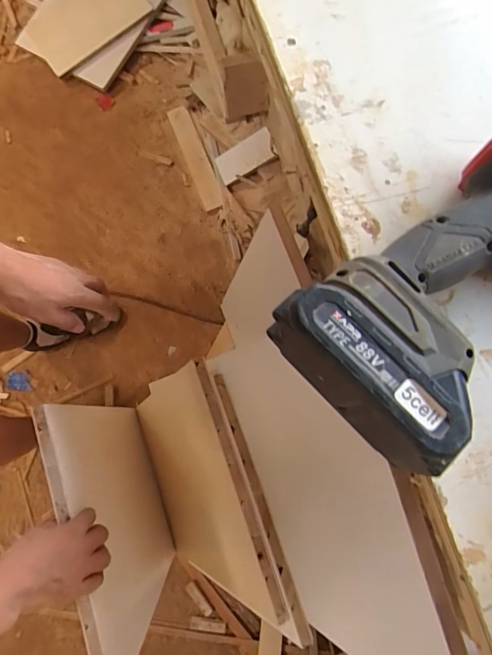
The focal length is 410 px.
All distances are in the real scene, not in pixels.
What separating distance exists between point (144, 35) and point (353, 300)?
143.1 centimetres

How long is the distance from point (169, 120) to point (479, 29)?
1.06 meters

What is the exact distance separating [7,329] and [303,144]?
0.81 meters

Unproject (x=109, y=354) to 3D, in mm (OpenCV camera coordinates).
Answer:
(-359, 70, 1078)

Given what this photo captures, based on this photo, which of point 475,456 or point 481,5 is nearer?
point 475,456

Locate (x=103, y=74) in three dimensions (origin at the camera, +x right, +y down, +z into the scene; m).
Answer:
(-0.437, -0.776, 1.254)

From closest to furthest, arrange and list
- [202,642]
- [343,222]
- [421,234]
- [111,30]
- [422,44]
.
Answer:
1. [421,234]
2. [343,222]
3. [422,44]
4. [202,642]
5. [111,30]

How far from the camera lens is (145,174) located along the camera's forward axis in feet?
3.97

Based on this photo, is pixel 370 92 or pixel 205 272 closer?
pixel 370 92

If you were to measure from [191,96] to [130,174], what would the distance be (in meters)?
0.29

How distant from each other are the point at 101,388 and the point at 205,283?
0.39 meters

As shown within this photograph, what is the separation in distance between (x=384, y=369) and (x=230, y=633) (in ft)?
3.35

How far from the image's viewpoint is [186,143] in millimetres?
1208

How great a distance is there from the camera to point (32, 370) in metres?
1.08

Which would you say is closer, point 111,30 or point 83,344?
point 83,344

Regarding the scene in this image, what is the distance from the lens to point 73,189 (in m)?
1.19

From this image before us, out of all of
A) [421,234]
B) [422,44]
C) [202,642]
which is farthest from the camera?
[202,642]

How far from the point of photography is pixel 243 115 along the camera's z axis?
62.0cm

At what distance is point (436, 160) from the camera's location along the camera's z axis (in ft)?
1.02

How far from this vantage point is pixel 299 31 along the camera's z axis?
342 millimetres

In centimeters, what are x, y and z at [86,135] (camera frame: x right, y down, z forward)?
(-48.6, -58.4, 124.6)

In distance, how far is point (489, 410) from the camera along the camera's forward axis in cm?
26.8

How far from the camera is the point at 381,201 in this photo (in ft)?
1.00
